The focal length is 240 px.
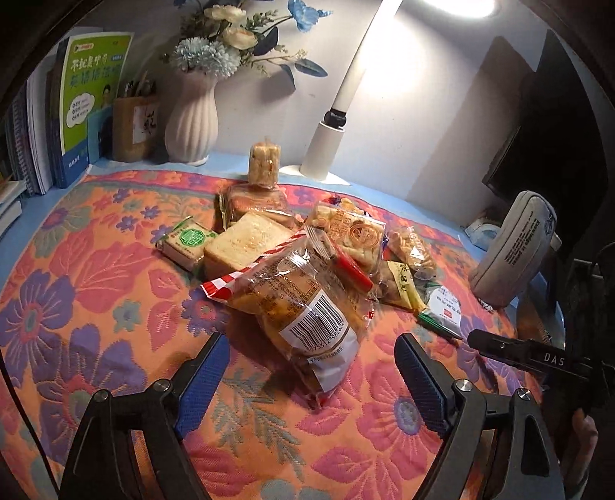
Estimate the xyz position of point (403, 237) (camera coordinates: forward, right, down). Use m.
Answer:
(0.286, 0.122, -0.044)

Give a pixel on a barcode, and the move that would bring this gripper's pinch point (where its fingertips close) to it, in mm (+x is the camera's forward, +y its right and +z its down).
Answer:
[304, 319], offset (6, -2, -7)

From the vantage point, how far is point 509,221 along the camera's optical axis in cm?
27.6

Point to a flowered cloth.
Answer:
[96,292]

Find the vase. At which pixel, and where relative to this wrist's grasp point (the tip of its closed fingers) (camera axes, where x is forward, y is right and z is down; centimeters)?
(192,119), offset (14.2, -17.6, -26.6)

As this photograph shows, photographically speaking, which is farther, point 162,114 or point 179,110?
point 162,114

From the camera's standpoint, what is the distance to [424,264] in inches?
10.43

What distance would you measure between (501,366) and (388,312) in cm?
21.3

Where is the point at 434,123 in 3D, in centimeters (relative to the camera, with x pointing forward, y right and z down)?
(38.5, 27.2, -32.2)

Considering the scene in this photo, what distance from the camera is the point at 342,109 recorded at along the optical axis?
0.31m

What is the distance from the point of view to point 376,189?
509 mm

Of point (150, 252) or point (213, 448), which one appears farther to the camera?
point (150, 252)

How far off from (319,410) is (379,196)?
1.497 ft

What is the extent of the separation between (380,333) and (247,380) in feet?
0.43

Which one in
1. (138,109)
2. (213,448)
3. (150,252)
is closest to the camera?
(213,448)

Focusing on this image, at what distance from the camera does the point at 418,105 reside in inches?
14.06

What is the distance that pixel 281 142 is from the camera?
16.20 inches

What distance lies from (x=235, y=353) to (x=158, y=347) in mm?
59

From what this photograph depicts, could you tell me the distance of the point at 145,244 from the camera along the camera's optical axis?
7.56 inches

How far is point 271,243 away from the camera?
0.20 m
